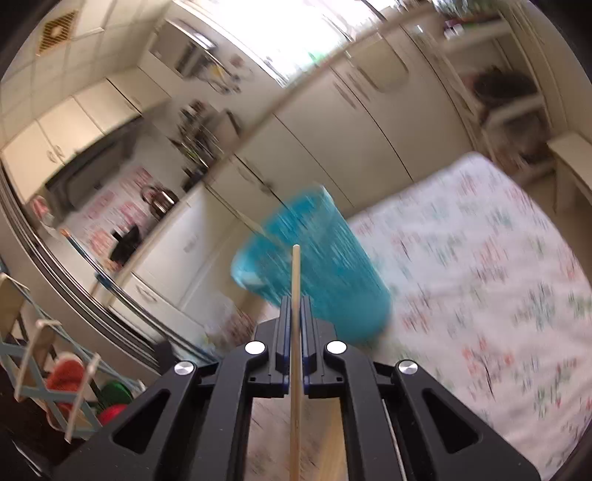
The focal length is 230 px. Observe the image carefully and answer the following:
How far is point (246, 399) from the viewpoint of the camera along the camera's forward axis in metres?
0.06

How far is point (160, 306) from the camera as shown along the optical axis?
1.02 meters

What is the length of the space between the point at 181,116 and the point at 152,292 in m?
1.53

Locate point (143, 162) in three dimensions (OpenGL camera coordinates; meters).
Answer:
(-1.379, 0.765, -1.604)

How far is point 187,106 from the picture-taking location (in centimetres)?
148.4

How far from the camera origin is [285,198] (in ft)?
4.47

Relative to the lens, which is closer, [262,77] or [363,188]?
[363,188]

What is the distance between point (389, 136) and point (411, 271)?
869 millimetres

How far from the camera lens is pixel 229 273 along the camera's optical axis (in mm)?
1415

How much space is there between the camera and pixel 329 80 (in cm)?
78.0

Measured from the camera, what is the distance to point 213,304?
1.05m

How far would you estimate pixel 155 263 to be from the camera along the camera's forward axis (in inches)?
42.66

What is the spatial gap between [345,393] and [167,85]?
235.2cm

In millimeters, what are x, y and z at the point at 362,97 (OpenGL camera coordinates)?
(285, 644, -794)

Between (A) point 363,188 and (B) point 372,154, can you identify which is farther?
(A) point 363,188

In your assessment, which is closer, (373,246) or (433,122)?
(373,246)

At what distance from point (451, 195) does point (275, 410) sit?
0.40 m

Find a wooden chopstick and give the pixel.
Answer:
[296, 333]
